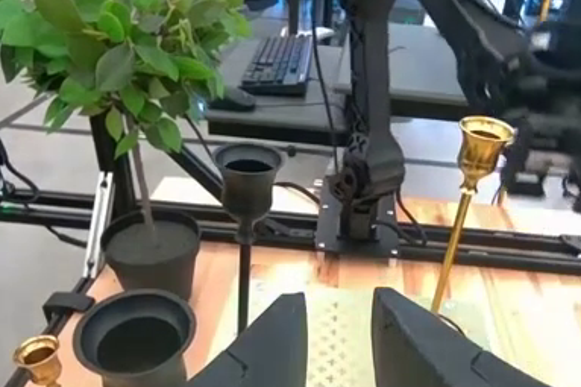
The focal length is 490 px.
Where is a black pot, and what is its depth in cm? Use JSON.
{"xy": [157, 267], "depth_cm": 56.5}
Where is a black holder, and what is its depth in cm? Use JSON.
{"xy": [248, 161], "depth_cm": 22.3}
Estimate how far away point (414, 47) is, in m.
1.190
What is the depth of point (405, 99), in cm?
93.8
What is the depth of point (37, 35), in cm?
36.8
